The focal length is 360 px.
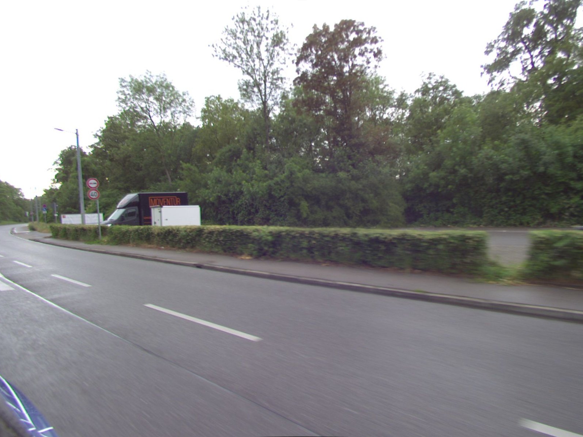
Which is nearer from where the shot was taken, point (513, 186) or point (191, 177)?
point (513, 186)

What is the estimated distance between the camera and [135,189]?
51.5 m

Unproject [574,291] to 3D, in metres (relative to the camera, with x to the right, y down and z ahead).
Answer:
(4.77, 1.20, 5.96)

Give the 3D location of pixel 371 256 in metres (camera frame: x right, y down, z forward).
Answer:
(1.97, 0.92, 8.85)

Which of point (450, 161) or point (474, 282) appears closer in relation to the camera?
point (474, 282)

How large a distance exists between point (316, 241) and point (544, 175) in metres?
17.5

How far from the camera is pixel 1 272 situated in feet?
38.8

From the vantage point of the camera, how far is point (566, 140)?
748 inches

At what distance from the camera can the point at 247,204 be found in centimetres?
3123

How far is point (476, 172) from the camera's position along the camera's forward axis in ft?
72.7

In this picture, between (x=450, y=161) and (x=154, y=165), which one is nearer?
(x=450, y=161)

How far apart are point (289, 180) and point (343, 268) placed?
20636 millimetres

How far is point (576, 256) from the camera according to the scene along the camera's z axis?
6033mm

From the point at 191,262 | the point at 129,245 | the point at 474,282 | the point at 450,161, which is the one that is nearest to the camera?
the point at 474,282

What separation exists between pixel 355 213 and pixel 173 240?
13.7m

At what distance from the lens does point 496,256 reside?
23.5 feet

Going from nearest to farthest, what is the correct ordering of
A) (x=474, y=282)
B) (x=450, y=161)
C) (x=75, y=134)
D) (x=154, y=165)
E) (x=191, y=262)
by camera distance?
(x=474, y=282) < (x=191, y=262) < (x=450, y=161) < (x=75, y=134) < (x=154, y=165)

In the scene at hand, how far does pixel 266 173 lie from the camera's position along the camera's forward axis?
3009 cm

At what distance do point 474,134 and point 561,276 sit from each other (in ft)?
56.7

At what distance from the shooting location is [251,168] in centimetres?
3591

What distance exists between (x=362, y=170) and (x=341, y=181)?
6.46 feet

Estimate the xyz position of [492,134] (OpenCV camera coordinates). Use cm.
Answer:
(1509, -609, 2675)

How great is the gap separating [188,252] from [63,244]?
48.7 ft
